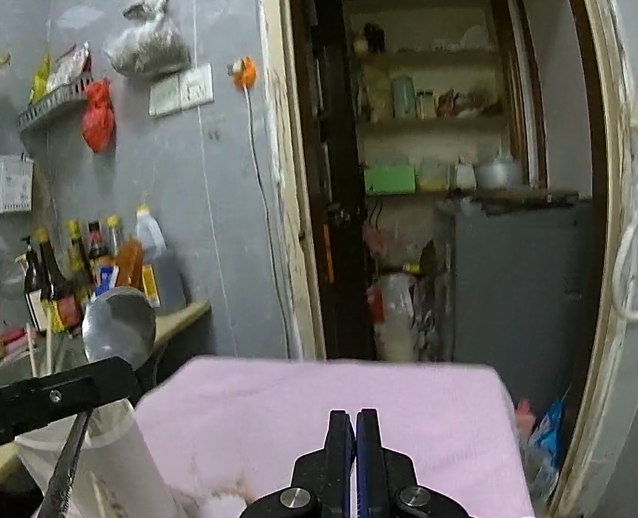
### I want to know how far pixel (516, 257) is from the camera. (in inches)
40.4

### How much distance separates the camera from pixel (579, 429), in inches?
29.7

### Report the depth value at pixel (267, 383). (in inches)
18.8

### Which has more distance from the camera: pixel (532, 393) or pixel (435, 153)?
pixel (435, 153)

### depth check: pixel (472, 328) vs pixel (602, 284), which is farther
pixel (472, 328)

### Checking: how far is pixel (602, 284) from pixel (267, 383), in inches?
29.4

